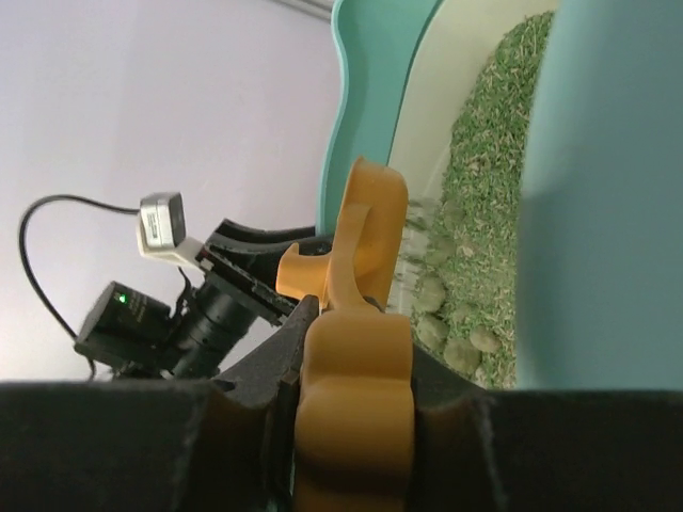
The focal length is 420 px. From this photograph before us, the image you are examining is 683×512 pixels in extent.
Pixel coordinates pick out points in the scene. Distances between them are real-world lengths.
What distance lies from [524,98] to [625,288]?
285 millimetres

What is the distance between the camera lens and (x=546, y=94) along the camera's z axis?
118 millimetres

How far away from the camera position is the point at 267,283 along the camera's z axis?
356 mm

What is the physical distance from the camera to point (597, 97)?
0.363ft

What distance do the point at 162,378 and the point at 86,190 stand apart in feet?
1.76

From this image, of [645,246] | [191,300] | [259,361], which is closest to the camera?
[259,361]

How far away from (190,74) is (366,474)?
86.5 cm

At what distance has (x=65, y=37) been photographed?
72.1 centimetres

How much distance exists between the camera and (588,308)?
11.5 cm

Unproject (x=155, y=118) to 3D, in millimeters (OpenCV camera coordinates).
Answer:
(-355, -257, 776)

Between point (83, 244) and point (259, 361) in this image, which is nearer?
point (259, 361)

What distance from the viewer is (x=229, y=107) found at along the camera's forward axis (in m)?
0.81

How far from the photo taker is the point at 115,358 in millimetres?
352

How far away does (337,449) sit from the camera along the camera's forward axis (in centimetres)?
6.7

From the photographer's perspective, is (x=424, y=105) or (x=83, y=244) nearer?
(x=424, y=105)

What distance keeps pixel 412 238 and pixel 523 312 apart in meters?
0.30

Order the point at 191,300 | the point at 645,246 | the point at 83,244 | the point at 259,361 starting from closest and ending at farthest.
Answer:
the point at 259,361 < the point at 645,246 < the point at 191,300 < the point at 83,244

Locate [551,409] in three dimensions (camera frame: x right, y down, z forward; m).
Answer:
(0.017, 0.013, 0.035)

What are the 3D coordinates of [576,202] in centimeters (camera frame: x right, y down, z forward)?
(6.4, -1.5, 11.4)

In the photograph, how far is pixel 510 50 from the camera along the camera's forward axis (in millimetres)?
368

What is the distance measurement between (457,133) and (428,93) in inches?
1.90

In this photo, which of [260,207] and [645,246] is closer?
[645,246]

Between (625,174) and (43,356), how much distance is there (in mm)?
931
